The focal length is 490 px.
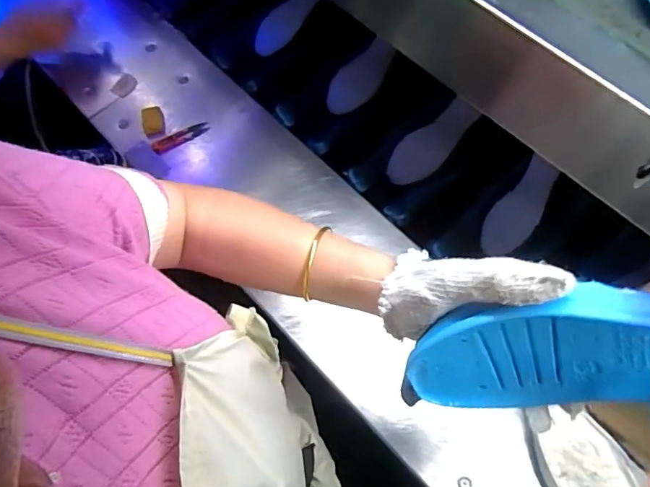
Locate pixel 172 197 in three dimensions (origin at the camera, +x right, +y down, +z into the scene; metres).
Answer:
(-0.118, -0.035, 0.373)

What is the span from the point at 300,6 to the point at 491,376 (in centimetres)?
83.1

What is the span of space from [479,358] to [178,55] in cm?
85.7

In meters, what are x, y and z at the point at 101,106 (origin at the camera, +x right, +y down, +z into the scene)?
(-0.425, -0.259, 0.922)

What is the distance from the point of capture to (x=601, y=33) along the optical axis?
361 mm

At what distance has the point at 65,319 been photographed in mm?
232

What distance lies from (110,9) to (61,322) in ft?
3.164

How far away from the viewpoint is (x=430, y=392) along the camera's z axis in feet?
1.117

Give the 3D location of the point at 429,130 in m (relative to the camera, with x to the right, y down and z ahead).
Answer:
(0.177, -0.191, 0.845)

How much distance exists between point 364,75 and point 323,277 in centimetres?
61.2

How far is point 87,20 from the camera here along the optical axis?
3.200 feet

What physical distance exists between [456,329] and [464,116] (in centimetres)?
60.3

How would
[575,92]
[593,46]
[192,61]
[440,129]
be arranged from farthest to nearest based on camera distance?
[192,61] → [440,129] → [575,92] → [593,46]

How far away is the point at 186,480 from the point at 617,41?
0.400 m

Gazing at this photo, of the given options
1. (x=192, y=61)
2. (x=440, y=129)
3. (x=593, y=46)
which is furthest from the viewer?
(x=192, y=61)

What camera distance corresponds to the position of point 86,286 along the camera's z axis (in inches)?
9.78

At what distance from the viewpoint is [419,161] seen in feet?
2.792

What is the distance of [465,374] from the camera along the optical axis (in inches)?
13.15

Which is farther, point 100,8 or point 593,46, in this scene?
point 100,8

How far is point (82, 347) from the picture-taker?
9.21 inches

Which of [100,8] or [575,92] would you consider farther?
[100,8]

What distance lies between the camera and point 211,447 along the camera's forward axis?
25.7cm

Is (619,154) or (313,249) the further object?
(619,154)
